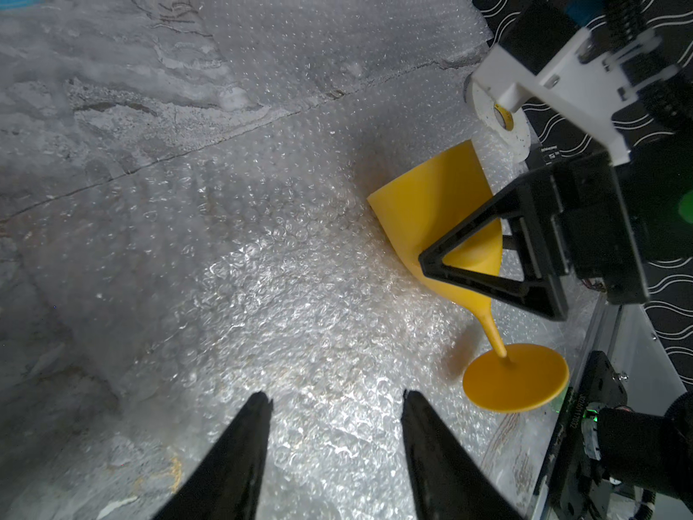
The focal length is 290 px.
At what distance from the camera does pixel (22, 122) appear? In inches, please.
Roughly 5.5 inches
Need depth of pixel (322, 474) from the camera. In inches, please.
Roughly 7.2 inches
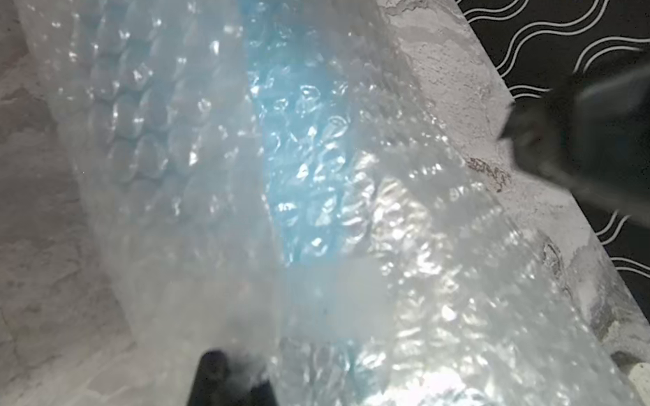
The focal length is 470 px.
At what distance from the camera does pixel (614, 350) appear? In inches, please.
Roughly 14.8 inches
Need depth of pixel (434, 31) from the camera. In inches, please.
Roughly 14.8 inches
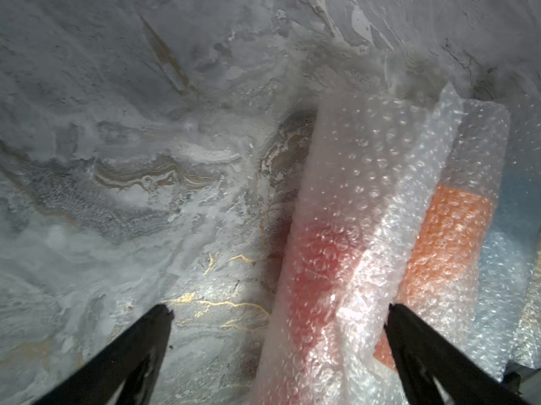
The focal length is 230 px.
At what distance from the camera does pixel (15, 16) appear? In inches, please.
Roughly 5.4 inches
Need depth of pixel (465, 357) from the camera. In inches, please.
Roughly 2.5 inches
